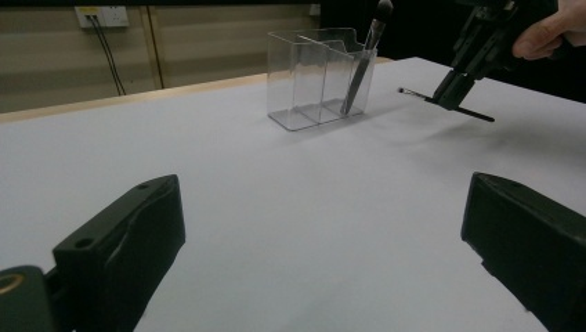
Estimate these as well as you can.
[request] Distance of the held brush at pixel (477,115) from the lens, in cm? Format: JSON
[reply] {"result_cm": 37.9}
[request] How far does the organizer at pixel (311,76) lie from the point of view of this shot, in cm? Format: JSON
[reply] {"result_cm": 32.7}
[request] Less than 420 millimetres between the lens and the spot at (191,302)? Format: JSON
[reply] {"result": true}
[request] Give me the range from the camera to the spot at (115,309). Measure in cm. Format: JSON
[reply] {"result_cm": 6.1}
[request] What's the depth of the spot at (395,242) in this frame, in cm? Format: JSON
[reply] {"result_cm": 22.1}
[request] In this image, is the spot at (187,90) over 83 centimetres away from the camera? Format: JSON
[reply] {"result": false}
